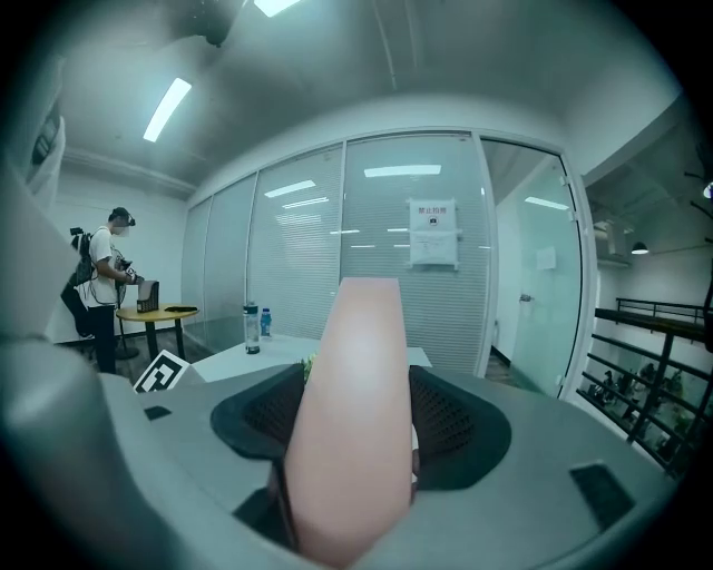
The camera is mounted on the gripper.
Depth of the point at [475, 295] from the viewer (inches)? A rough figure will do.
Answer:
40 inches.
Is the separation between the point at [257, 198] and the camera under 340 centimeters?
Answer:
Yes.
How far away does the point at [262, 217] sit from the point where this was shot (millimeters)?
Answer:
1582 millimeters.
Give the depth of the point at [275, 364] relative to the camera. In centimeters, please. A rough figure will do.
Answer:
66 centimeters.
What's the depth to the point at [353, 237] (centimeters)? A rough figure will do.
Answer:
126 centimeters.
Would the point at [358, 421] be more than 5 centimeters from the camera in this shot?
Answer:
Yes.
